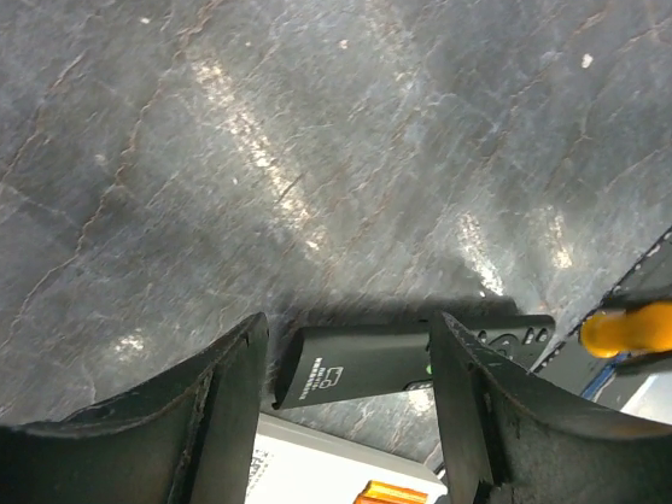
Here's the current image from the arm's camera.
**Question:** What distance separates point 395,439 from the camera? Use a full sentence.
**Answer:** Along the camera's viewing axis, point 395,439 is 23.4 centimetres out.

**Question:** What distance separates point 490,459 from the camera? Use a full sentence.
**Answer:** Along the camera's viewing axis, point 490,459 is 8.2 centimetres out.

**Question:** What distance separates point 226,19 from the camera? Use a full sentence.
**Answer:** Along the camera's viewing axis, point 226,19 is 14.1 centimetres out.

